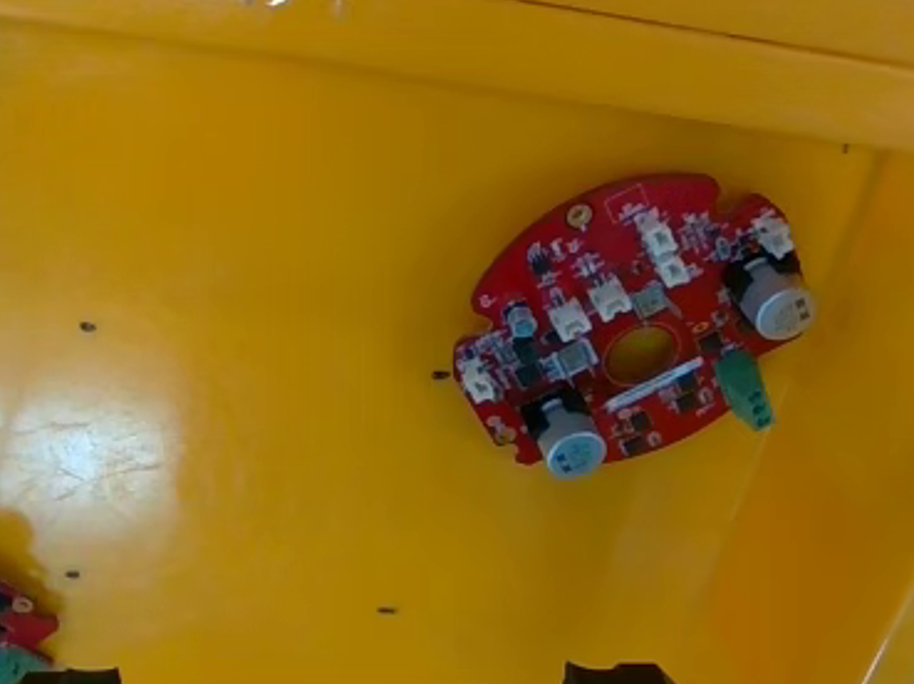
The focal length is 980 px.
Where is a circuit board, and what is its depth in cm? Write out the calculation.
Location: (645, 315)
Edges: (455, 362), (801, 276)
Apparent size = sqrt((801 - 455)**2 + (362 - 276)**2) = 357 px
Real size ~ 8.7 cm
Distance from the camera = focal length * real size / apparent size = 980 * 8.7 / 357 = 23.9 cm
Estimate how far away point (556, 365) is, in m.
0.254
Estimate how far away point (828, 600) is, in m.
0.247
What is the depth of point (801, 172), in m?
0.246
